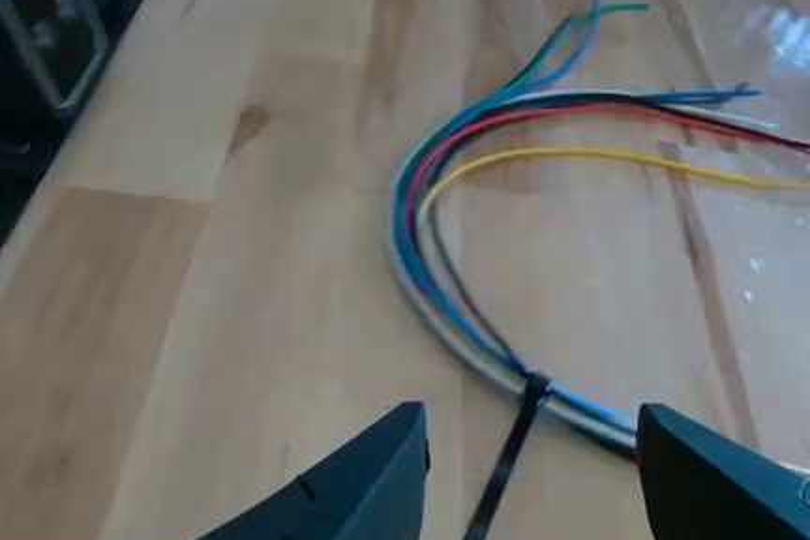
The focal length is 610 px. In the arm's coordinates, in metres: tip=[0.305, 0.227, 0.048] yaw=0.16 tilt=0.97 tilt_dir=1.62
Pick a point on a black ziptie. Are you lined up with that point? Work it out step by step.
Black ziptie: at (490, 486)
Going straight down, the gripper lands at: (483, 532)
Offset right in the picture ≈ 0.002 m
Offset up in the picture ≈ 0.012 m
Picture right, in the arm's axes = (cos(yaw), sin(yaw)) = (cos(0.16), sin(0.16)) = (0.987, 0.159)
Picture up, in the arm's axes = (-sin(yaw), cos(yaw)) = (-0.159, 0.987)
Move = offset right * picture right + offset up * picture up = 0.002 * (0.987, 0.159) + 0.012 * (-0.159, 0.987) = (0.000, 0.012) m
New position = tip + move = (0.305, 0.227) + (0.000, 0.012) = (0.305, 0.239) m
Length of the move = sqrt(0.000^2 + 0.012^2) = 0.012 m
Lined up (within 0.02 m)? 0.012 < 0.02, so yes
